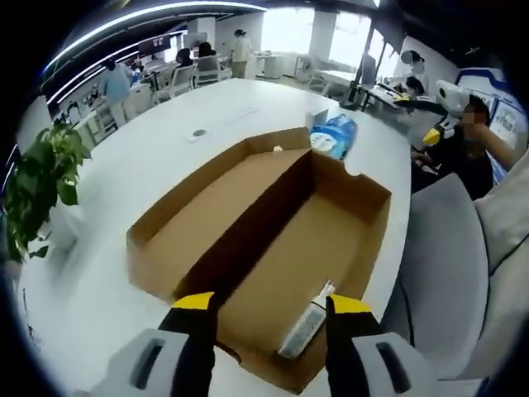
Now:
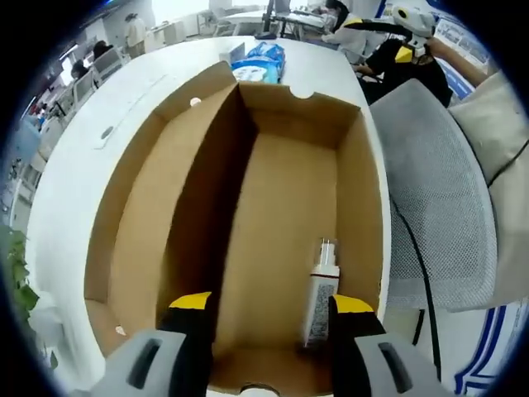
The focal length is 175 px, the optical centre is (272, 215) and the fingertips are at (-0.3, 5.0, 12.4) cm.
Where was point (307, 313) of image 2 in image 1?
[292, 328]
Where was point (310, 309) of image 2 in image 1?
[296, 326]
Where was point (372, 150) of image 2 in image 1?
[387, 226]
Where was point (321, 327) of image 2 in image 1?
[299, 343]
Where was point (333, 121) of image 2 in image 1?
[371, 199]
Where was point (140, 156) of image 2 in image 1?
[220, 169]
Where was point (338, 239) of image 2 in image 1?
[340, 287]
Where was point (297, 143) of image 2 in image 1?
[340, 209]
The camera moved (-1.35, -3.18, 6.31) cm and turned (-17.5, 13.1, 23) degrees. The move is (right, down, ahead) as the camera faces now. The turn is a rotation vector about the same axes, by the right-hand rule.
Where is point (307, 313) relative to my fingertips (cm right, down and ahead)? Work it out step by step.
In image 1: (292, 328)
Lens distortion: large, but it has little effect on this depth
Without the rotation = (292, 328) rotated by (17.5, -13.1, -23) degrees = (279, 256)
Disparity in y = 256 - 313 = -57 px
Pixels from centre = 256 - 215 = 41 px
Depth = (focal length · move down - pixels from centre · move ahead) / disparity = (175 · (-3.18) - 41 · 6.31) / (-57) = (-556.5 - 258.71) / (-57) = -815.21 / (-57) = 14.3 cm
Right of the camera ≈ 3.2 cm
Down from the camera ≈ 9.3 cm
From the fingertips = (right, down, depth) - fingertips = (3.2, 9.3, 14.3) - (-0.3, 5.0, 12.4) = (3.5, 4.3, 1.9) cm
Between the fingers? no
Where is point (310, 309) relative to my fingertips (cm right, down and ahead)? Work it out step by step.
In image 1: (296, 326)
Lens distortion: large, but it has little effect on this depth
Without the rotation = (296, 326) rotated by (17.5, -13.1, -23) degrees = (282, 253)
Disparity in y = 253 - 309 = -56 px
Pixels from centre = 253 - 215 = 38 px
Depth = (focal length · move down - pixels from centre · move ahead) / disparity = (175 · (-3.18) - 38 · 6.31) / (-56) = (-556.5 - 239.78) / (-56) = -796.28 / (-56) = 14.2 cm
Right of the camera ≈ 3.5 cm
Down from the camera ≈ 8.7 cm
From the fingertips = (right, down, depth) - fingertips = (3.5, 8.7, 14.2) - (-0.3, 5.0, 12.4) = (3.8, 3.7, 1.8) cm
Between the fingers? no
